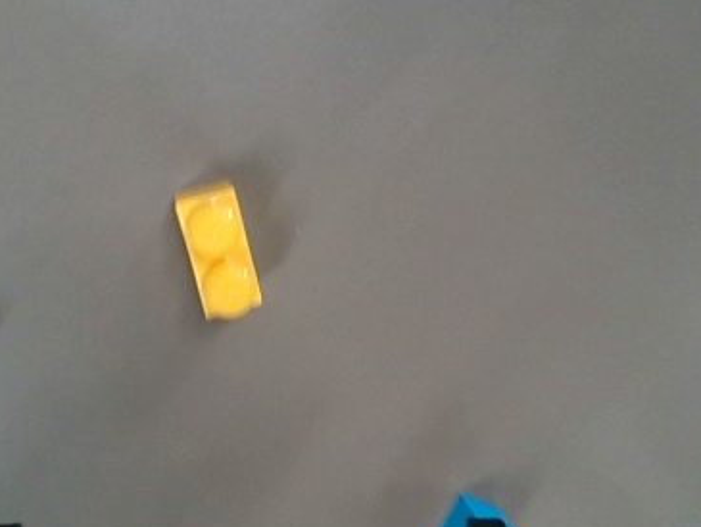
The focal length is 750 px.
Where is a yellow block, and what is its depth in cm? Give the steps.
Position in the image: (210, 222)
Opposite edges: (202, 189), (236, 315)
Apparent span = √((236 - 202)² + (315 - 189)²) = 131 px
True span ≈ 6.7 cm
Distance = focal length × true span / apparent span = 750 × 6.7 / 131 = 38.4 cm
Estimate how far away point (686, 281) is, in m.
0.480
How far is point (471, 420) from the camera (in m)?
0.473
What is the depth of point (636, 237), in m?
0.467
